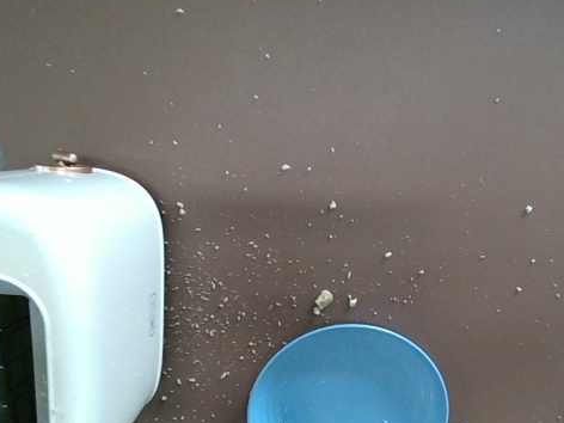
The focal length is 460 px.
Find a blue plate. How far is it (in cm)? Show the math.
Location: (349, 409)
Edge pixels: (247, 413), (447, 413)
Size in the image = 447 − 247 = 200 px
Physical size ≈ 19.5 cm
Depth = focal length × physical size ÷ size in the image = 460 × 19.5 ÷ 200 = 44.9 cm
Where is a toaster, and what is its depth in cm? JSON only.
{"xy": [60, 244], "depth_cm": 26.1}
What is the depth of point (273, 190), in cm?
41.6
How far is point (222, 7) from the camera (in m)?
0.378
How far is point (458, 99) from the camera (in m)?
0.409
